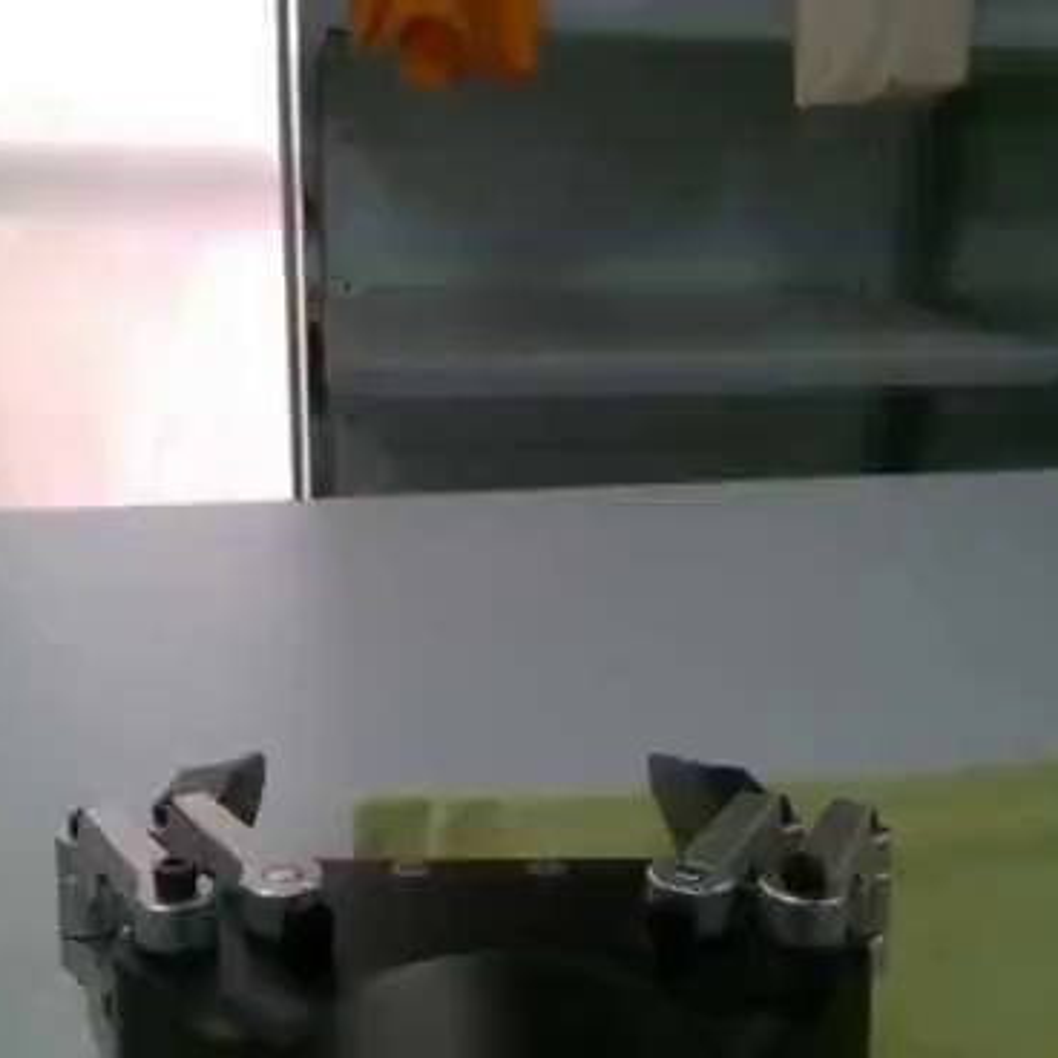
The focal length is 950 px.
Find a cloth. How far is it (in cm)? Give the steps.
Position in the image: (447, 53)
Edge pixels: (360, 44), (536, 44)
Size in pixels = 536 - 360 = 176 px
Real size ≈ 17.0 cm
Depth = focal length * real size / size in pixels = 950 * 17.0 / 176 = 91.8 cm
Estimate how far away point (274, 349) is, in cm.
158.5
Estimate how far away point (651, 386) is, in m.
1.072
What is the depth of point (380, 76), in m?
1.255
